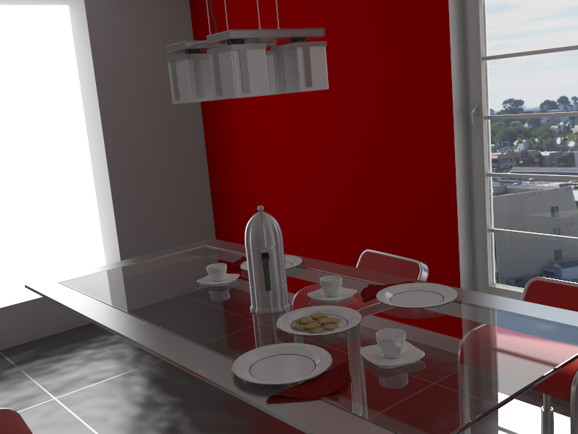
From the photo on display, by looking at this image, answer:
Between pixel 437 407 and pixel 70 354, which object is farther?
pixel 70 354

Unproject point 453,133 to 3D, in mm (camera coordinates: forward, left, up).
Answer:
(3558, -893, 455)

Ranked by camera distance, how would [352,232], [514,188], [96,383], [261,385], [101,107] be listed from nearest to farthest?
[261,385], [514,188], [96,383], [352,232], [101,107]

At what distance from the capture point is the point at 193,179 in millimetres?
5424

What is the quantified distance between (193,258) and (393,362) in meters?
1.25

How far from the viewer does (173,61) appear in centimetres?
170

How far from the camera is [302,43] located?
1635 mm

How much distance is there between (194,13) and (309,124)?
1575 mm

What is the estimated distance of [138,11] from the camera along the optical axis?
498 centimetres

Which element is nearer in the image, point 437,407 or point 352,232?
point 437,407

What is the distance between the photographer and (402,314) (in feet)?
5.41

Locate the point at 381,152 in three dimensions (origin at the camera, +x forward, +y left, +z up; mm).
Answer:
(3984, -562, 396)

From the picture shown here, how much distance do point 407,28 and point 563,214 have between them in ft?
4.31

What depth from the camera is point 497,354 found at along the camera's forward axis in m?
1.37

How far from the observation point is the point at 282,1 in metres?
4.41

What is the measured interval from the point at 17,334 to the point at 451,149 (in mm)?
3239

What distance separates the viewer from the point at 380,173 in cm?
402

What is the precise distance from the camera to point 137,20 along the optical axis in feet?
16.3

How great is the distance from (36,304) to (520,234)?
332 cm

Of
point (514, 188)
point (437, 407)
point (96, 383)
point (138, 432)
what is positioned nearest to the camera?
point (437, 407)

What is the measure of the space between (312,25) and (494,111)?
1.38 metres

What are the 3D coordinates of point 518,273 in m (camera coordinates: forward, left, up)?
(3.56, -1.24, -0.30)
